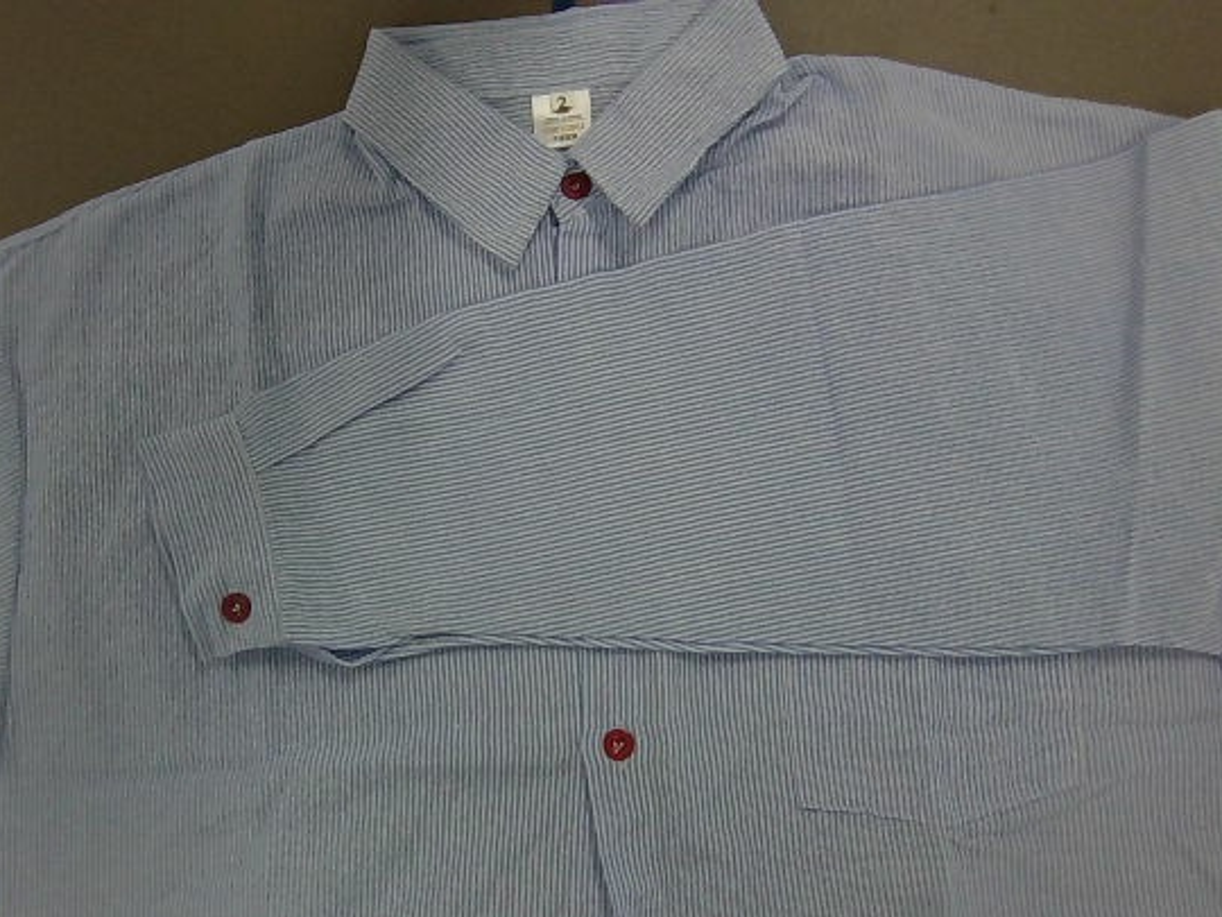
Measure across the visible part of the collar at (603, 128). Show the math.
True size: about 15.8 cm
Opposite edges: (376, 153), (742, 114)
Size in the image = sqrt((742 - 376)^2 + (153 - 114)^2) = 368 px
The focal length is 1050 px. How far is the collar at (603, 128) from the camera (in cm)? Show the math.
Distance = focal length * true size / size in the image = 1050 * 15.8 / 368 = 45.1 cm
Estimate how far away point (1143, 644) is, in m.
0.412
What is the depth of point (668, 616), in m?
0.431
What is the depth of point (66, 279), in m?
0.472
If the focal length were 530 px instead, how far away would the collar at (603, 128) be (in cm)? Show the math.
Distance = focal length * true size / size in the image = 530 * 15.8 / 368 = 22.8 cm
